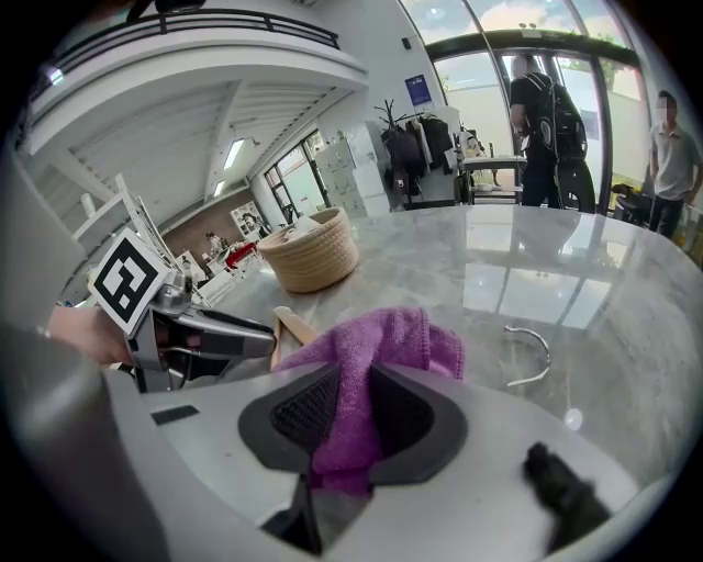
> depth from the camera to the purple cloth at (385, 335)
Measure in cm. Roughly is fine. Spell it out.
twelve centimetres
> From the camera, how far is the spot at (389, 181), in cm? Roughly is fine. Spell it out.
two hundred fifty centimetres
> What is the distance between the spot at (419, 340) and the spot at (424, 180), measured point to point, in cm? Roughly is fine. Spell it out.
three hundred two centimetres
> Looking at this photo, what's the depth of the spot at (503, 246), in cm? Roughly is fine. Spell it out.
twenty centimetres
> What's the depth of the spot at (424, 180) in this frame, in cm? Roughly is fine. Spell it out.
two hundred thirty-six centimetres
